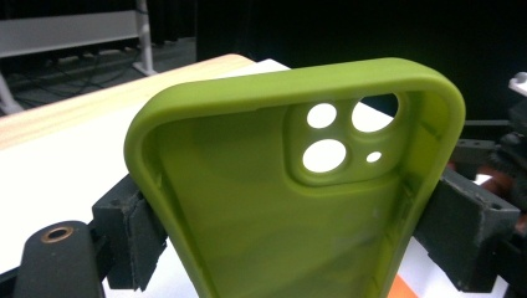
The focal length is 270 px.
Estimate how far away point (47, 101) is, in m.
1.433
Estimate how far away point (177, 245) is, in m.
0.073
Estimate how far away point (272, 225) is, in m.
0.084
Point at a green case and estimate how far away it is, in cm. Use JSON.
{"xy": [274, 204], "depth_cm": 7.9}
